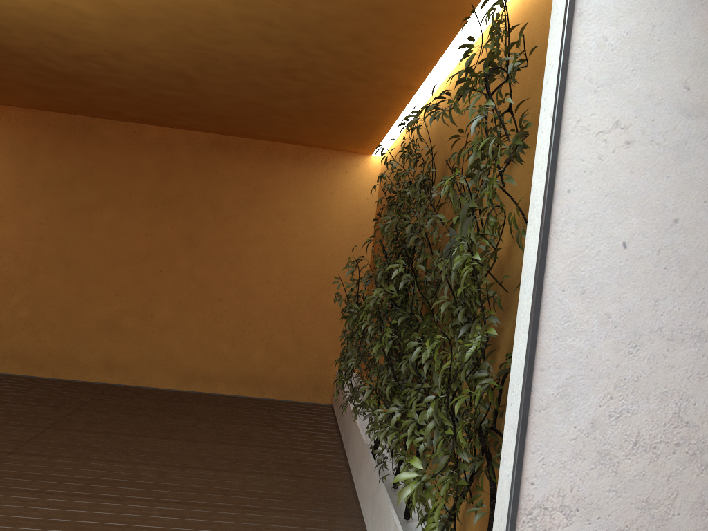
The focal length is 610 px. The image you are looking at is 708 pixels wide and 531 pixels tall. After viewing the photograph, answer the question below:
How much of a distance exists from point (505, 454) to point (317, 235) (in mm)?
5692

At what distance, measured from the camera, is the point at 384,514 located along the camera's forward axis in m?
3.32

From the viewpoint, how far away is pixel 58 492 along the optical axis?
12.6ft

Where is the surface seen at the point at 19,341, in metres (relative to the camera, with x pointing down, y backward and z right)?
(0.86, -6.92, -3.78)

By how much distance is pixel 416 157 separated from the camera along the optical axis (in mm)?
3462

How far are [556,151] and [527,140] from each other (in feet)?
3.18

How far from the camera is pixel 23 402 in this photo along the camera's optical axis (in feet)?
19.0

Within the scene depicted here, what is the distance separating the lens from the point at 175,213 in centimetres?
709

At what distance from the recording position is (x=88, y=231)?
275 inches

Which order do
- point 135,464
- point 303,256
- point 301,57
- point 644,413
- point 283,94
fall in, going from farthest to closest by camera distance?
point 303,256 > point 283,94 > point 135,464 > point 301,57 > point 644,413

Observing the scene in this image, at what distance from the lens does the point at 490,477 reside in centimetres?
213

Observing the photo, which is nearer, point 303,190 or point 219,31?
point 219,31

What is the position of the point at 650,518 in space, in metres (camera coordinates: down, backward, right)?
(0.67, -1.63, 0.79)

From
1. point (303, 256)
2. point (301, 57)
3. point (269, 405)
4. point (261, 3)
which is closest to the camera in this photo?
point (261, 3)

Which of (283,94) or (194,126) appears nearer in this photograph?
(283,94)

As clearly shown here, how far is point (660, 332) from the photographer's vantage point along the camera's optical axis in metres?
1.63

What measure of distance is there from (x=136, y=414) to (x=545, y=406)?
5033mm

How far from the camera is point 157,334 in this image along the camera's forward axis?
7.07 m

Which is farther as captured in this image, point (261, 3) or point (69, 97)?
point (69, 97)

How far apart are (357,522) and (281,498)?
575 millimetres

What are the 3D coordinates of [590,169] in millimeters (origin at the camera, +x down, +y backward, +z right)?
(-254, -1615, 624)

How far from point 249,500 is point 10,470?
161cm

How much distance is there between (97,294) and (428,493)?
582cm
